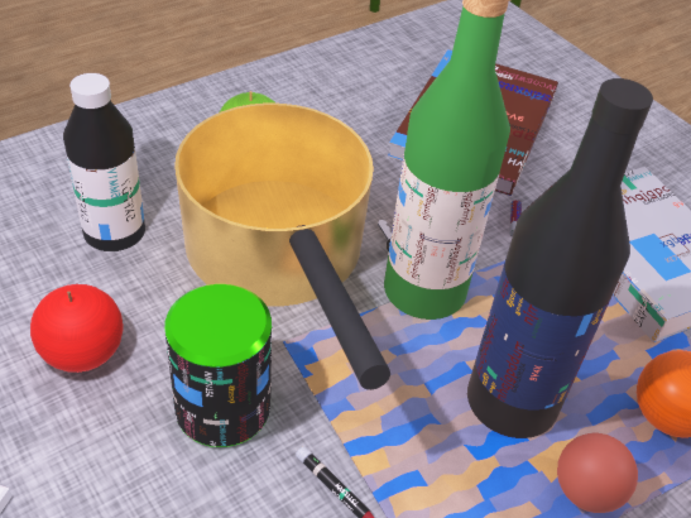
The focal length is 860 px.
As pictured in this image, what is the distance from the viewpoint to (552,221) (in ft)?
1.763

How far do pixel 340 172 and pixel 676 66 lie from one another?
179.1 cm

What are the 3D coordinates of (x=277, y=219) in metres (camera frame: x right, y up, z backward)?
(-0.065, 0.038, -0.823)

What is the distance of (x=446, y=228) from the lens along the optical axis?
0.671 m

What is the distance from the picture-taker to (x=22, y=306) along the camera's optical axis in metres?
0.732

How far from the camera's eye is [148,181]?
0.852 metres

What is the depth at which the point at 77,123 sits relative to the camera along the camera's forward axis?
0.695 metres

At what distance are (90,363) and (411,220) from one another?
27.3 centimetres

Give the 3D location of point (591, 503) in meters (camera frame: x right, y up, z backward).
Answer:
(0.174, -0.172, -0.605)

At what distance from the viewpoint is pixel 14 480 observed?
0.622 m

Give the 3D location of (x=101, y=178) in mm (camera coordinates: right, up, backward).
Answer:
(-204, 67, -720)

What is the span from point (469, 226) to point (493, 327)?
0.305 ft

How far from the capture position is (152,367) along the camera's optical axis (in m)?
0.699

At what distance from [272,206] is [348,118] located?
171 millimetres

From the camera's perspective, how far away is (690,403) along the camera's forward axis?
0.644 m

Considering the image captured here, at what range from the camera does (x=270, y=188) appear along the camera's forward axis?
852 mm
